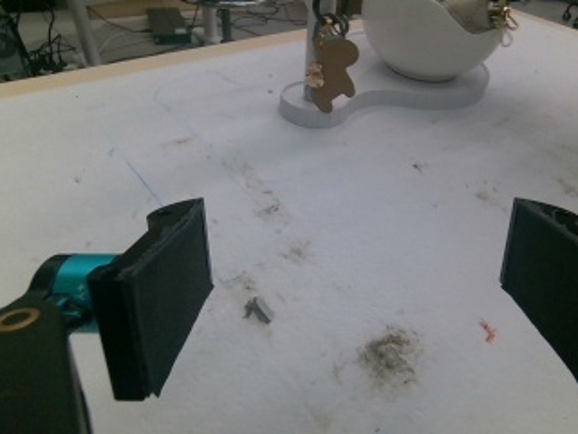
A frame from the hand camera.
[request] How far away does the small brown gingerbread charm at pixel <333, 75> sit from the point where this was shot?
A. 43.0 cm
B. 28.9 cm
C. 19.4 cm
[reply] B
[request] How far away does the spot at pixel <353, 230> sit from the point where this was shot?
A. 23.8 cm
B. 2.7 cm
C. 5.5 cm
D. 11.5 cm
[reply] A
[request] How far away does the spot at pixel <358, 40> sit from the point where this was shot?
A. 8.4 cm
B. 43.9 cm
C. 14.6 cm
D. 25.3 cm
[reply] B
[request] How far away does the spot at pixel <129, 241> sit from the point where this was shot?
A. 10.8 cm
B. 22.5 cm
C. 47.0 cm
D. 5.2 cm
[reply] B
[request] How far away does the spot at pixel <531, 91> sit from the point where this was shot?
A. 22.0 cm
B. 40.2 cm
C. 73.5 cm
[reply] B
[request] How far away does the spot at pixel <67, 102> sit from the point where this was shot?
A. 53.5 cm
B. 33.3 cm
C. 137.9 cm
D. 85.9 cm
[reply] B
